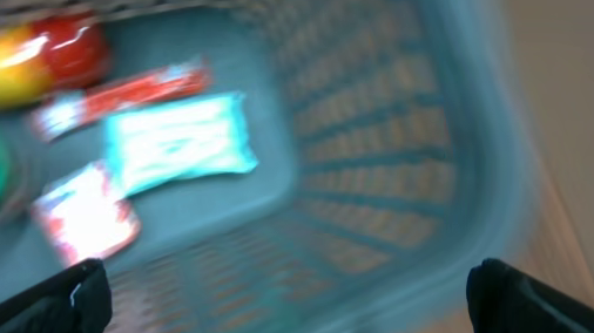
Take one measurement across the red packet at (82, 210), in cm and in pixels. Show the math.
Physical size ~ 8.1 cm
Edges: (62, 179), (111, 255)
Size in pixels = sqrt((111 - 62)**2 + (255 - 179)**2) = 90 px
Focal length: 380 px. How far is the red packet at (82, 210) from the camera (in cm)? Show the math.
Distance = focal length * physical size / size in pixels = 380 * 8.1 / 90 = 34.2 cm
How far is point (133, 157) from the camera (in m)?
0.346
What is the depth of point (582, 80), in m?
0.494
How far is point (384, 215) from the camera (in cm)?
25.4
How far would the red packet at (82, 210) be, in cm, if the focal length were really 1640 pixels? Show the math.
Distance = focal length * physical size / size in pixels = 1640 * 8.1 / 90 = 147.6 cm
